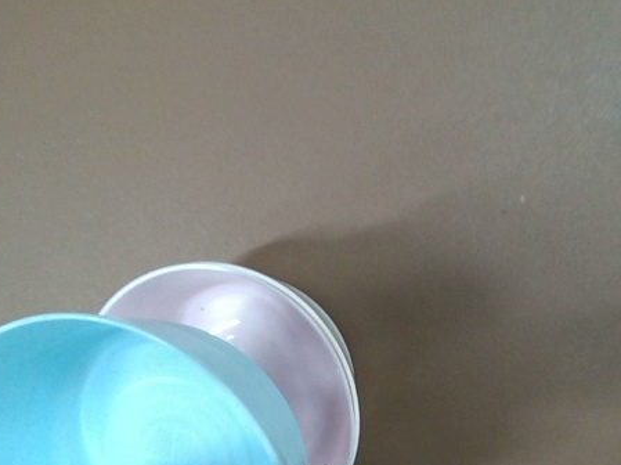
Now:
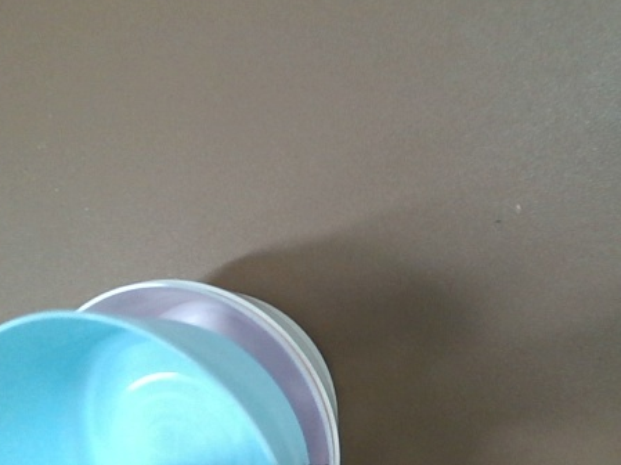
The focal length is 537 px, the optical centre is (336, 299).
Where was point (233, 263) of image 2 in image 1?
[259, 249]
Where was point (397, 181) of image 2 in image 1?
[411, 175]
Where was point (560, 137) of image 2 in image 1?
[562, 135]
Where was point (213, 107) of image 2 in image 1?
[242, 105]
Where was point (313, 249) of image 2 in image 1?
[333, 237]
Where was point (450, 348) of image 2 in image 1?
[458, 327]
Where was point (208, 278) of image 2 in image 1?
[237, 262]
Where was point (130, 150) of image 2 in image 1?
[164, 144]
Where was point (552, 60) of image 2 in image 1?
[555, 63]
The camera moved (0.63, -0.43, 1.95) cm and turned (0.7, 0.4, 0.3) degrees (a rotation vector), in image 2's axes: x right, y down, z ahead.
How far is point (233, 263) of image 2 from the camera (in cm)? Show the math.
In image 1: (259, 249)
Lens distortion: small
Corrected for the turn = (259, 249) rotated by (-0.7, -0.4, -0.3) degrees = (255, 256)
Shift in x = 255 − 233 = 22 px
Pixels from centre = 255 − 336 = -81 px
Depth = (focal length × move right − pixels from centre × move ahead) / shift = (537 × 0.63 − (-81) × 1.95) / 22 = (338.31 − (-157.95)) / 22 = 496.26 / 22 = 22.6 cm
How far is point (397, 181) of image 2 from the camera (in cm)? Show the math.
In image 1: (411, 175)
Lens distortion: small
Corrected for the turn = (411, 175) rotated by (-0.7, -0.4, -0.3) degrees = (406, 182)
Shift in x = 406 − 397 = 9 px, too small to triangulate
Depth by eye ≈ 20.8 cm
